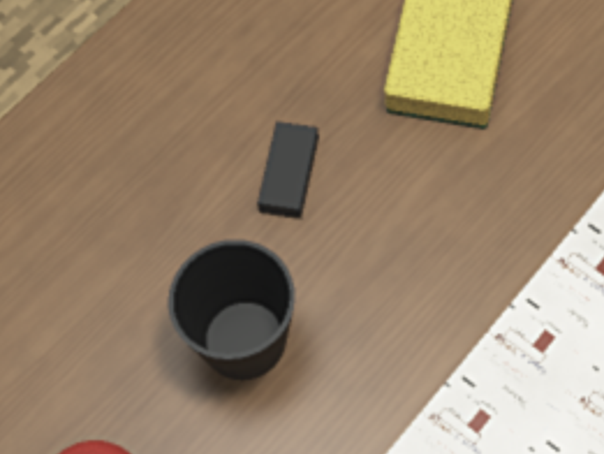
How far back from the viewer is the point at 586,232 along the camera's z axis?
3.859ft

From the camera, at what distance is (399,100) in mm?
1199

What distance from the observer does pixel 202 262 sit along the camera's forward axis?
1.118 metres

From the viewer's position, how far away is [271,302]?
3.787ft
